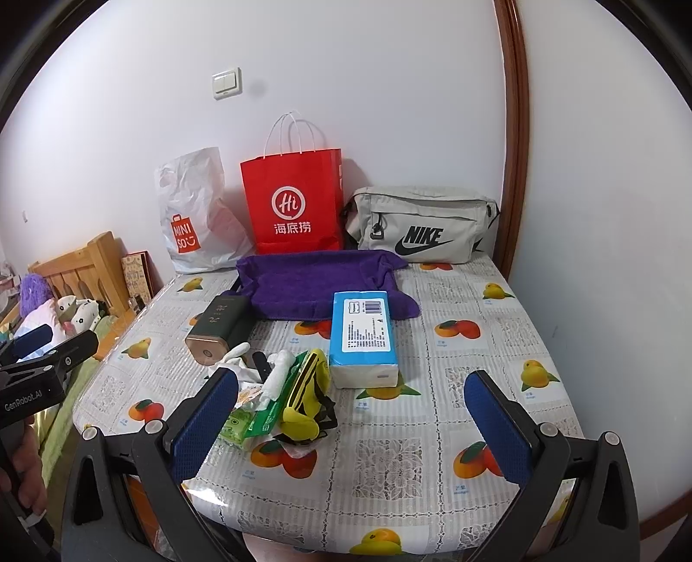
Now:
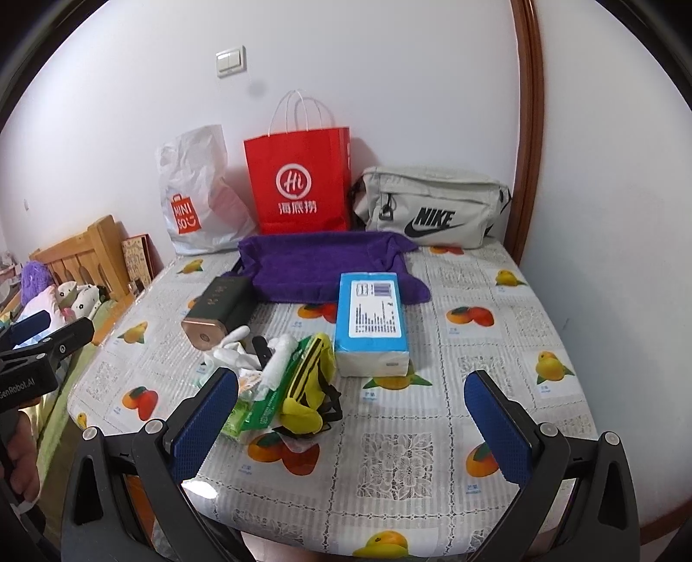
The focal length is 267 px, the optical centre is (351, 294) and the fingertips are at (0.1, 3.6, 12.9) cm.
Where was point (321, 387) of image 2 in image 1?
[317, 398]
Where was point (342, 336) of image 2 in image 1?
[336, 351]
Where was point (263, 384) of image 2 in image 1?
[264, 395]
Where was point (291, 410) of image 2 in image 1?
[290, 418]
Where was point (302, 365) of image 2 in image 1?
[300, 378]
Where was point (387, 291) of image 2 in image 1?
[378, 308]
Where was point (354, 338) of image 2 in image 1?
[347, 352]
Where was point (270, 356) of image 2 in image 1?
[269, 370]
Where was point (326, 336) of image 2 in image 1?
[321, 352]
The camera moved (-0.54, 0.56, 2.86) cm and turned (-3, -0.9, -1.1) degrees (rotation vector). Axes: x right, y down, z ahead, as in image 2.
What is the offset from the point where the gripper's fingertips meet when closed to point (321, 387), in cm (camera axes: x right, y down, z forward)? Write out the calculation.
In image 1: (317, 398)
Lens distortion: small
With the camera's turn undone = (317, 398) rotated by (3, 0.9, 1.1) degrees = (320, 381)
Disparity in y = 381 − 387 = -6 px, too small to triangulate
Depth ≈ 27.9 cm
Right of the camera ≈ -3.4 cm
Down from the camera ≈ 10.2 cm
From the fingertips = (right, down, depth) − fingertips = (-3.4, 10.2, 27.9) − (0.1, 3.6, 12.9) = (-3.5, 6.6, 15.0) cm
If I closed now, would that point be between the fingertips? no
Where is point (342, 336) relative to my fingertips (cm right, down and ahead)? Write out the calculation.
In image 1: (336, 351)
Lens distortion: small
With the camera's turn undone = (336, 351) rotated by (3, 0.9, 1.1) degrees = (339, 336)
Disparity in x = 339 − 342 = -3 px, too small to triangulate
Depth ≈ 32.0 cm
Right of the camera ≈ -1.2 cm
Down from the camera ≈ 5.2 cm
From the fingertips = (right, down, depth) − fingertips = (-1.2, 5.2, 32.0) − (0.1, 3.6, 12.9) = (-1.3, 1.6, 19.1) cm
If I closed now, would that point be between the fingertips? no
